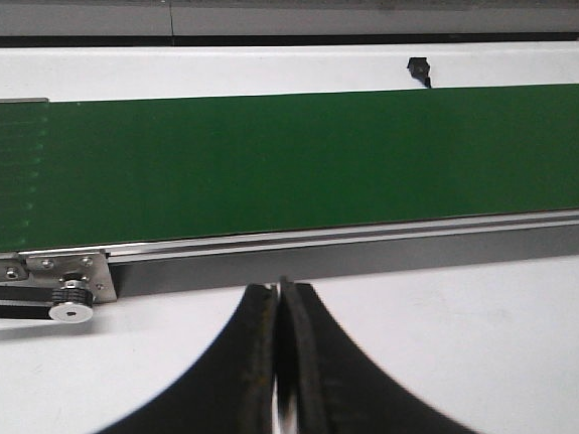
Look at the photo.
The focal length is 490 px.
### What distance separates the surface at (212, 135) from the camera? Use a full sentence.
The range from the camera to the surface at (212, 135) is 15.8 inches.

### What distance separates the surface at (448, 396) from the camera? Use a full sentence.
The range from the camera to the surface at (448, 396) is 14.3 inches.

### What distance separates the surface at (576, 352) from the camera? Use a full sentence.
The range from the camera to the surface at (576, 352) is 15.4 inches.

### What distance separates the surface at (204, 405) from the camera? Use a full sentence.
The range from the camera to the surface at (204, 405) is 2.7 inches.

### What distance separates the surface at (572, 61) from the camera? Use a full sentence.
The range from the camera to the surface at (572, 61) is 25.4 inches.

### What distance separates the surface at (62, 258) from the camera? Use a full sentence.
The range from the camera to the surface at (62, 258) is 12.8 inches.

